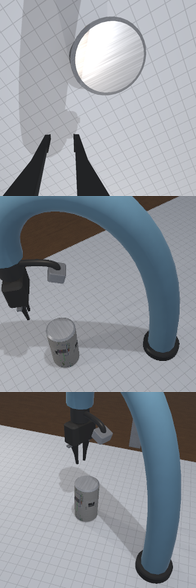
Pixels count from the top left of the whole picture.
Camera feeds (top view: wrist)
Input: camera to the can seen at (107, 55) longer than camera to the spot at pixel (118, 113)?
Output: no
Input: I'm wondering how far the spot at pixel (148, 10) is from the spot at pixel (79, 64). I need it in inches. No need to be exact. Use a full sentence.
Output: Going straight from the spot at pixel (79, 64) to the spot at pixel (148, 10) covers 7 in.
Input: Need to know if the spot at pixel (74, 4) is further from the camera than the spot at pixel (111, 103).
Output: no
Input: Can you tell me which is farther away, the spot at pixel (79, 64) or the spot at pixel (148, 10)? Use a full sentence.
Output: Between the spot at pixel (79, 64) and the spot at pixel (148, 10), the greater distance from the camera belongs to the spot at pixel (148, 10).
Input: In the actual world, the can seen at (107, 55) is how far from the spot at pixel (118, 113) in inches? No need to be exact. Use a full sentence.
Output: The actual distance between the can seen at (107, 55) and the spot at pixel (118, 113) is close to 7 in.
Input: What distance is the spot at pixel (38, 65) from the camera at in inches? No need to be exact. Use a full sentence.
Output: Measured from the camera, the spot at pixel (38, 65) is 9 in away.
